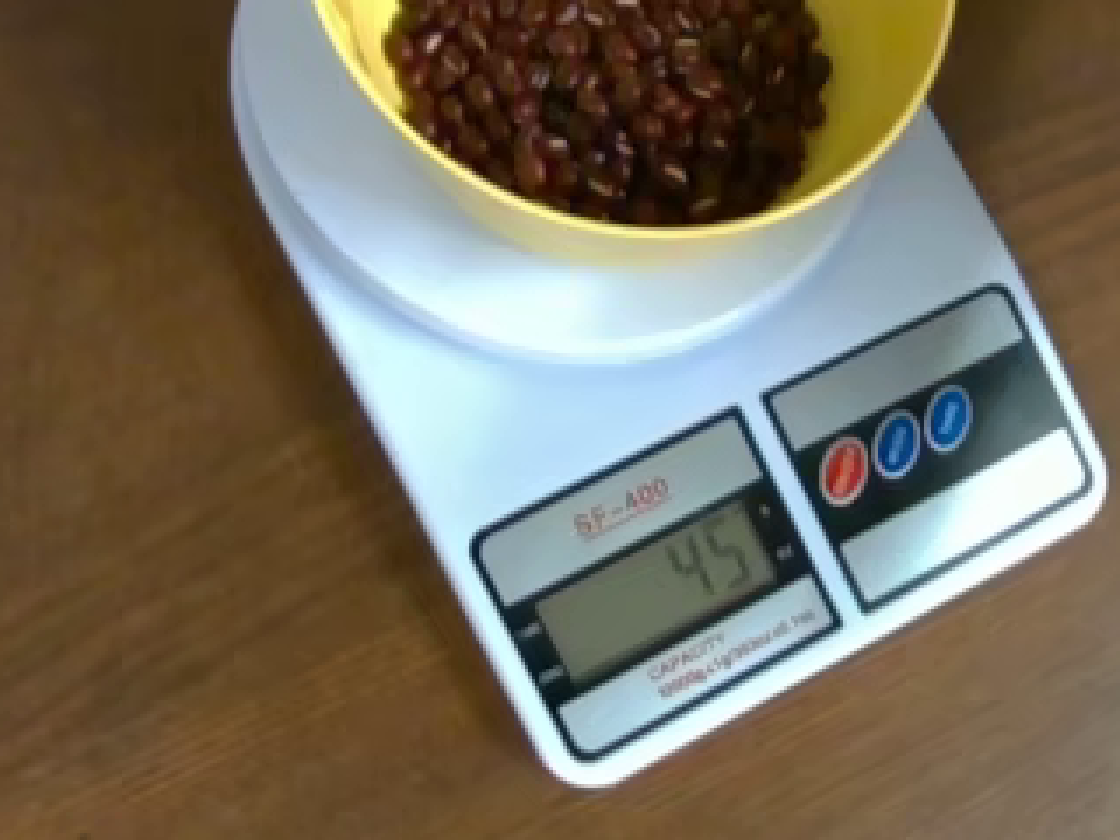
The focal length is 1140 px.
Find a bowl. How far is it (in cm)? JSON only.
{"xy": [887, 54], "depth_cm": 22.7}
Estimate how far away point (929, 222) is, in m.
0.27
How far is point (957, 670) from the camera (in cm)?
28.0
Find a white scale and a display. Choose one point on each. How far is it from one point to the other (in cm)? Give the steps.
White scale: at (733, 453), depth ≈ 25.7 cm
Display: at (694, 568), depth ≈ 25.4 cm
Offset across the image ≈ 2.7 cm
Depth offset = 25.7 − 25.4 = 0.3 cm
Straight-line distance = √(offset across the image² + depth offset²) = √(2.7² + 0.3²) = 2.7 cm
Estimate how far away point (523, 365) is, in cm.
24.9
